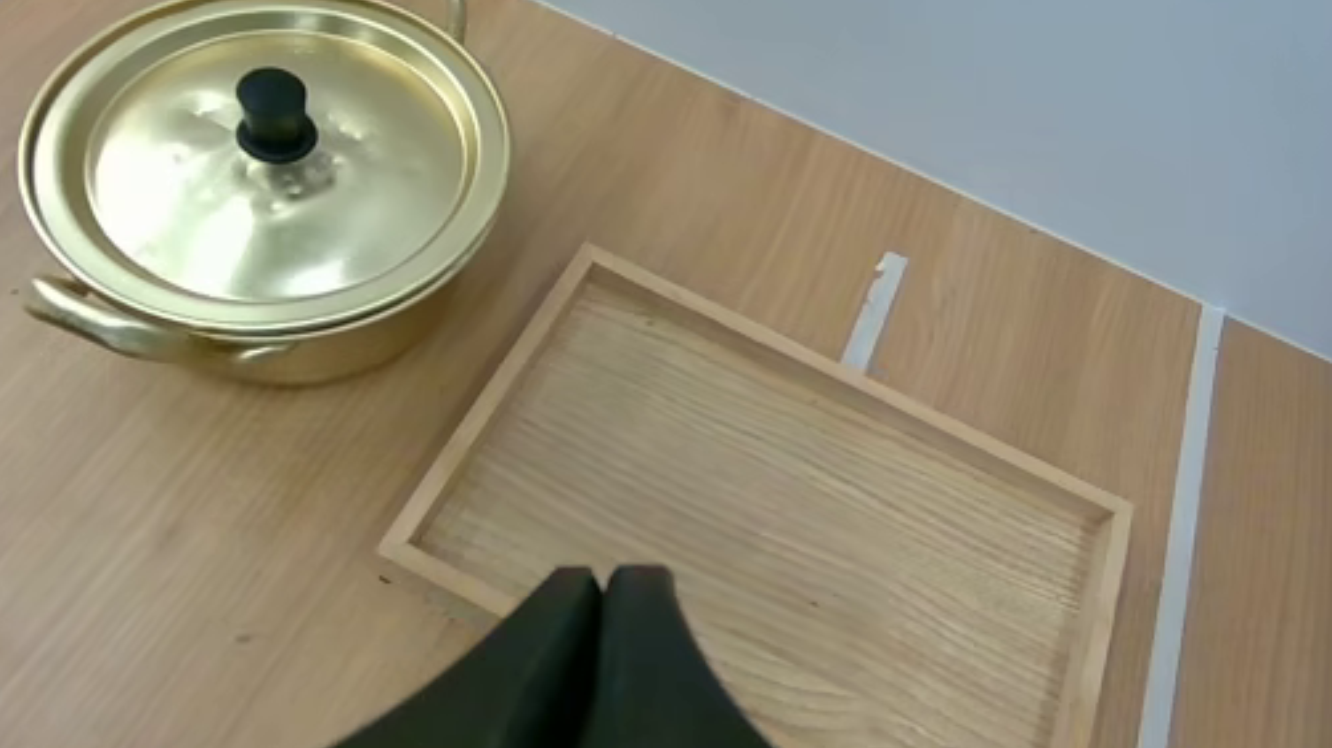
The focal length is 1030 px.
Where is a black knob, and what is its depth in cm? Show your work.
Location: (277, 112)
Opposite edges: (277, 67), (277, 163)
Size in the image = 163 − 67 = 96 px
Real size ≈ 3.4 cm
Depth = focal length × real size ÷ size in the image = 1030 × 3.4 ÷ 96 = 36.5 cm
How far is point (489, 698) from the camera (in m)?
0.080
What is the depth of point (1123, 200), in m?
0.503
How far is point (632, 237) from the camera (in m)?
0.482
